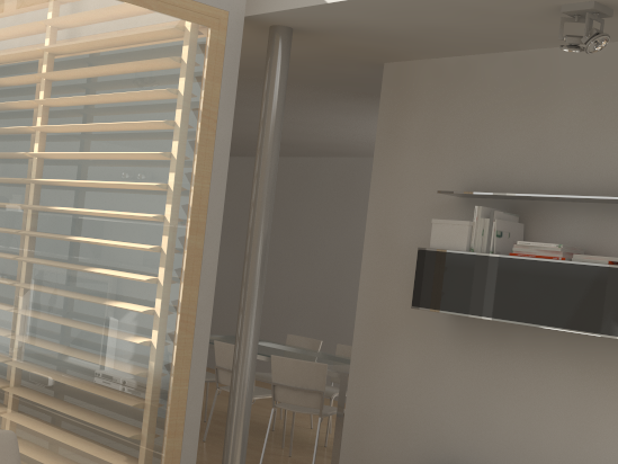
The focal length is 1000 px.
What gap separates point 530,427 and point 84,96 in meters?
2.62

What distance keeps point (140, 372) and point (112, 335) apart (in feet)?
0.82

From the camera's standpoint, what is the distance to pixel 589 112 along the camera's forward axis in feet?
15.8

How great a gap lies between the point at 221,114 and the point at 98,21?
2.60 ft

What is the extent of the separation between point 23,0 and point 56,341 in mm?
1466

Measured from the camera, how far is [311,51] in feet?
18.6

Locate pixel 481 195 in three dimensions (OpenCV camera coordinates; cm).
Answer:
(85, -18, 503)

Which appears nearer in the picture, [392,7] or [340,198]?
[392,7]

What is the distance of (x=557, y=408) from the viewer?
4.78 meters

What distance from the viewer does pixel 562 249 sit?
4.55 m

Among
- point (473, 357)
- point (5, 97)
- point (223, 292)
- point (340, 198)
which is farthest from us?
point (223, 292)

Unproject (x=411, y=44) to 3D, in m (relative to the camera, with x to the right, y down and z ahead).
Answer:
(0.53, -0.97, 5.25)

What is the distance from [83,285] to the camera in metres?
4.44

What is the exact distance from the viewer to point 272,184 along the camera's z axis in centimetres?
511

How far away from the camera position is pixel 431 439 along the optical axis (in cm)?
529

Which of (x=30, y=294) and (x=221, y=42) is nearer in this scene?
(x=30, y=294)

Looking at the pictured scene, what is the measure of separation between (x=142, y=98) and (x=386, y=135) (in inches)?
65.0

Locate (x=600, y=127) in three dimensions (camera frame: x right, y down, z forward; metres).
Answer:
(1.36, -0.48, 4.77)

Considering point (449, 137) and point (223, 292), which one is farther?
point (223, 292)

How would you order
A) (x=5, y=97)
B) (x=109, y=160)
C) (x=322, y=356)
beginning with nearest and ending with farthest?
(x=5, y=97), (x=109, y=160), (x=322, y=356)

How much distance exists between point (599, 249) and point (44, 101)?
2599 mm

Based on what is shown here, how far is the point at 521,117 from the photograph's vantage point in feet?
16.7

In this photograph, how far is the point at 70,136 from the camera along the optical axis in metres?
4.35
